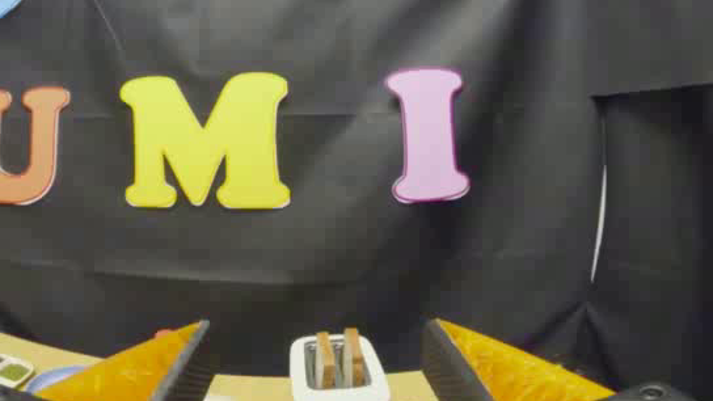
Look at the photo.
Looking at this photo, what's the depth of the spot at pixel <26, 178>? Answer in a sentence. Seen from the camera, the spot at pixel <26, 178> lies at a depth of 73.7 cm.
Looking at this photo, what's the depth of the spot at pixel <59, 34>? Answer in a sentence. Seen from the camera, the spot at pixel <59, 34> lies at a depth of 72.6 cm.
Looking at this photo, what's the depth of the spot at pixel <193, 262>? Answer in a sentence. Seen from the camera, the spot at pixel <193, 262> lies at a depth of 81.7 cm.
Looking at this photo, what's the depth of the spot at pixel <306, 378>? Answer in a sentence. Seen from the camera, the spot at pixel <306, 378> lies at a depth of 52.3 cm.
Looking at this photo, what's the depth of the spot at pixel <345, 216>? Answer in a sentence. Seen from the camera, the spot at pixel <345, 216> lies at a depth of 85.0 cm.
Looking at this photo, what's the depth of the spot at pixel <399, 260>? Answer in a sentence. Seen from the camera, the spot at pixel <399, 260> lies at a depth of 87.7 cm.
